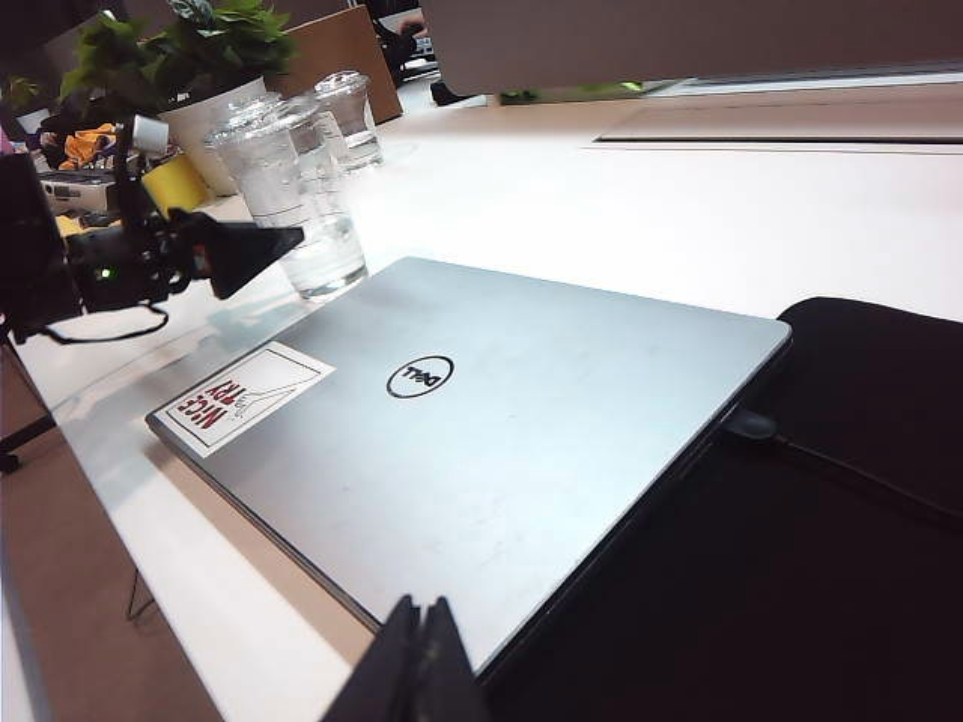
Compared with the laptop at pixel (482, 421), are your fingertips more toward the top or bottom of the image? bottom
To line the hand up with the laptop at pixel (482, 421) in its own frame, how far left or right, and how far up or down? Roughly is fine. right 1 mm and down 124 mm
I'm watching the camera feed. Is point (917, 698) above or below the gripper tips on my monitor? below
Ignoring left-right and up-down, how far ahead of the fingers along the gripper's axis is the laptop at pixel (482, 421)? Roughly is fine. ~213 mm
